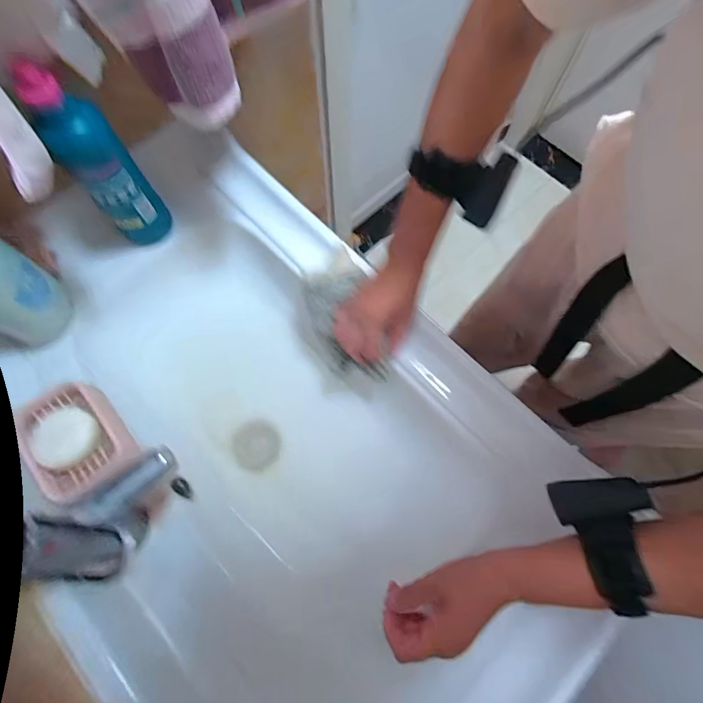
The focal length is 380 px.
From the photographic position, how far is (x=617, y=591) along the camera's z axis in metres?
0.290

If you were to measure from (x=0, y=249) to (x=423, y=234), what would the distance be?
451 mm

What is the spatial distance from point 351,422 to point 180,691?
0.357m

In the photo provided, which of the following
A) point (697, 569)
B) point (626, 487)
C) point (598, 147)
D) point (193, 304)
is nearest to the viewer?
point (697, 569)

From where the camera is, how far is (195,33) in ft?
1.006

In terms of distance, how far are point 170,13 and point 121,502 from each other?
39.5 cm

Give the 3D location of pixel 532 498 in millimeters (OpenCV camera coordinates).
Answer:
(222, 179, 470)

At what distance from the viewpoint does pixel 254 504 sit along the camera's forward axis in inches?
20.81

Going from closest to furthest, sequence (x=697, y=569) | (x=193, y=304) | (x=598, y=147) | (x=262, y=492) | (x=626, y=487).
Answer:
1. (x=697, y=569)
2. (x=626, y=487)
3. (x=598, y=147)
4. (x=262, y=492)
5. (x=193, y=304)

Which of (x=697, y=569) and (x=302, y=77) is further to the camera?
(x=302, y=77)

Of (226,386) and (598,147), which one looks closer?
(598,147)

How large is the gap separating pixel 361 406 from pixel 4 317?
45.9cm

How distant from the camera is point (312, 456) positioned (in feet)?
1.903

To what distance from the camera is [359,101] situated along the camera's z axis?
1110 millimetres

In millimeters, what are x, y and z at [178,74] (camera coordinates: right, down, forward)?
(-148, -238, 330)

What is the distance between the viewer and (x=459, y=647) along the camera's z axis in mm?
325

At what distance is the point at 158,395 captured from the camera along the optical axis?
573 millimetres

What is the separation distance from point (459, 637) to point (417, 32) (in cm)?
126.8

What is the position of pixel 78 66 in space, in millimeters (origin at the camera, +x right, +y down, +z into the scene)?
(-242, -252, 340)

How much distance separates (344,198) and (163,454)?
3.959 feet

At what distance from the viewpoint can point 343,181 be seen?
131.1 centimetres

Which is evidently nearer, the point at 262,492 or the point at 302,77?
the point at 262,492

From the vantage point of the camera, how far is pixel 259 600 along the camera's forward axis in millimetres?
436
